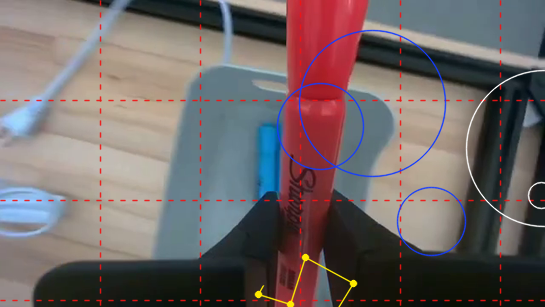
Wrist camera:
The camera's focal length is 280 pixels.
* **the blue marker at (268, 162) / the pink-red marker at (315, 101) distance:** 16.5 cm
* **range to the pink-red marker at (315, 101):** 7.1 cm
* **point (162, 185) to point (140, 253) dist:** 6.7 cm
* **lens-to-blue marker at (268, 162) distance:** 23.4 cm
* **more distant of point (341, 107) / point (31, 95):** point (31, 95)
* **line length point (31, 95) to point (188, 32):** 16.3 cm
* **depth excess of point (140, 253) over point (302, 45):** 19.1 cm
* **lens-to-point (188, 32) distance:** 26.1 cm
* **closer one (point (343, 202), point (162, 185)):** point (343, 202)
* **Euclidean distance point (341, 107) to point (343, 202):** 3.4 cm
